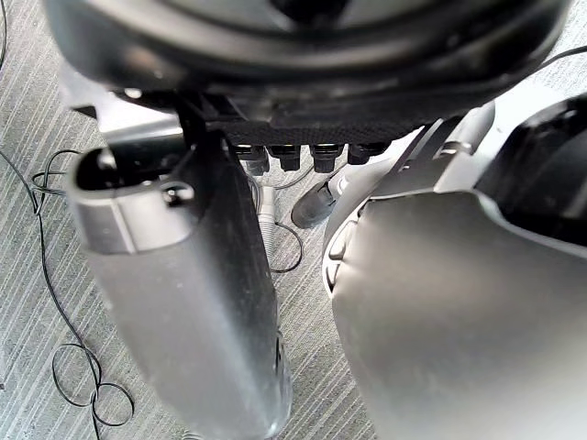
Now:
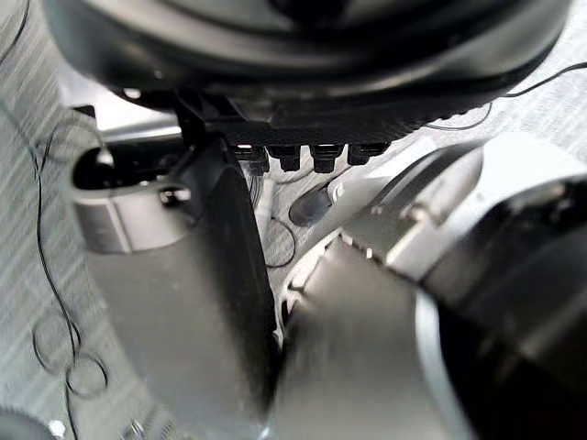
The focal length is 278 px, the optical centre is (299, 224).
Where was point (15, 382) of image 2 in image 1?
[40, 420]
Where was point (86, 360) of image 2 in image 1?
[110, 388]
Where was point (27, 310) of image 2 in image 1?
[43, 346]
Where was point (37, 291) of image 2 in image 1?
[50, 326]
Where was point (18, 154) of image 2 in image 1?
[14, 188]
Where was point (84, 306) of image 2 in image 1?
[101, 334]
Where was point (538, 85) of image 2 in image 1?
hidden
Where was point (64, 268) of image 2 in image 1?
[75, 298]
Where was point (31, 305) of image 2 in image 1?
[47, 341]
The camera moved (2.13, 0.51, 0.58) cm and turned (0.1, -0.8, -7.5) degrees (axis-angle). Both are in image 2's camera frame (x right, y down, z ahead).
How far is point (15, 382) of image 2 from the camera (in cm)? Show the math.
In image 1: (40, 420)
Lens distortion: too large to triangulate
Depth ≈ 76.7 cm
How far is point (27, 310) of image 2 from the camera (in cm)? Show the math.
In image 1: (43, 346)
Lens distortion: small
Corrected for the turn = (43, 346) rotated by (-0.1, 0.8, 7.5) degrees = (36, 311)
Shift in x = 36 − 27 = 9 px, too small to triangulate
Depth ≈ 74.2 cm
